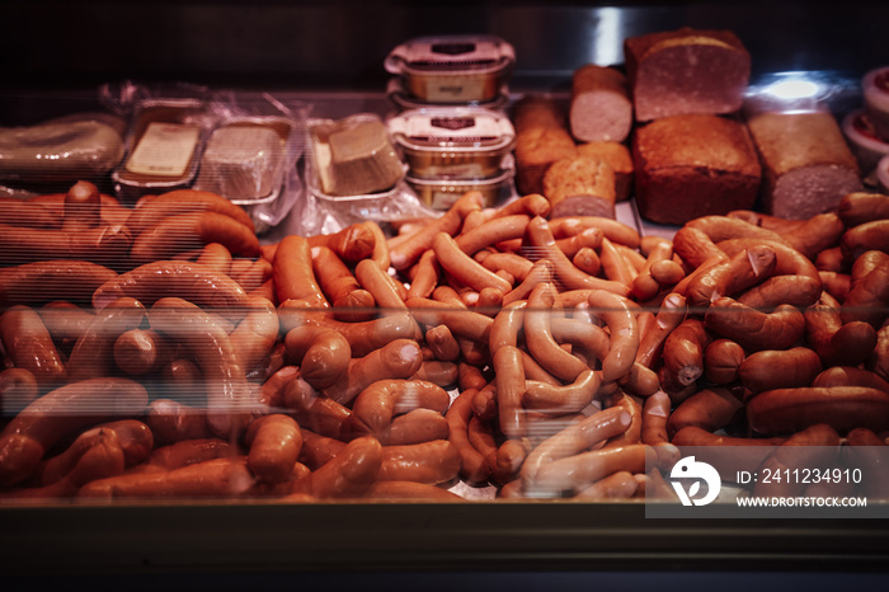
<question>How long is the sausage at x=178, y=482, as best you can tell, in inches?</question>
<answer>Looks like 4.6 in.</answer>
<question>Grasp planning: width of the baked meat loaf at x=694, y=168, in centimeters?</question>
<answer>It's about 12.8 cm across.</answer>
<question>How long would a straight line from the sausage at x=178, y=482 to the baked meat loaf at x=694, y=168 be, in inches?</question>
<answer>~23.4 in</answer>
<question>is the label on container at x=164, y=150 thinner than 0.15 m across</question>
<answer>Yep</answer>
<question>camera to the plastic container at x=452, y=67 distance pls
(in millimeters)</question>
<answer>It's roughly 1041 mm from the lens.</answer>
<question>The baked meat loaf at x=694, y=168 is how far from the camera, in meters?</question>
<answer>It's about 0.939 m away.</answer>
